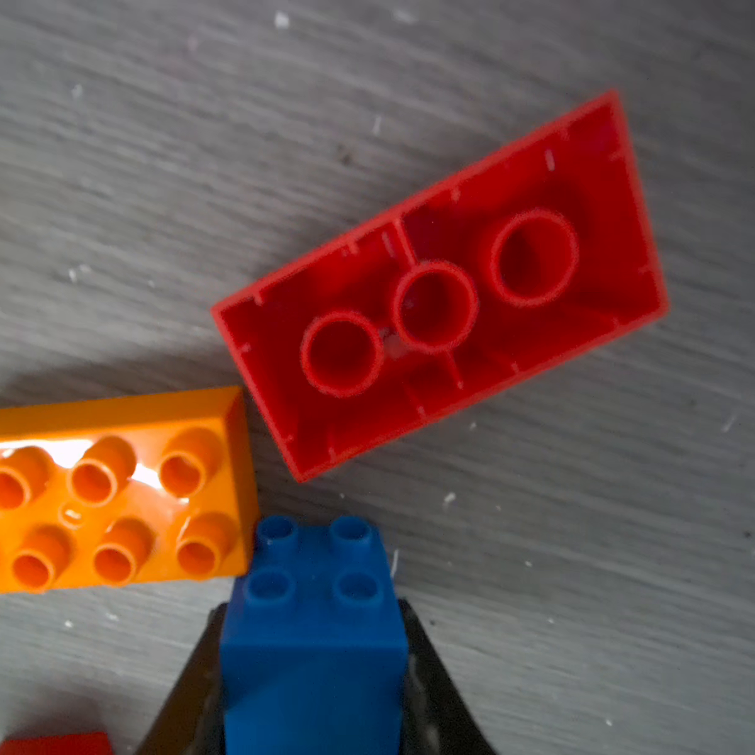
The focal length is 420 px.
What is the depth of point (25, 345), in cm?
9.0
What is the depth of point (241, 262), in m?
0.083
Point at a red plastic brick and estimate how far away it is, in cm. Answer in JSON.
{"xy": [567, 268], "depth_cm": 6.3}
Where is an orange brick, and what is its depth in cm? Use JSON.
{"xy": [84, 494], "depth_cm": 7.7}
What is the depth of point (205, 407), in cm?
8.2
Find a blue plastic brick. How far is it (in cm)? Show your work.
Position in the image: (315, 648)
Opposite edges: (221, 635), (405, 635)
Span in the image = 405 - 221 = 184 px
Real span ≈ 3.1 cm
Depth = focal length * real span / span in the image = 420 * 3.1 / 184 = 7.1 cm
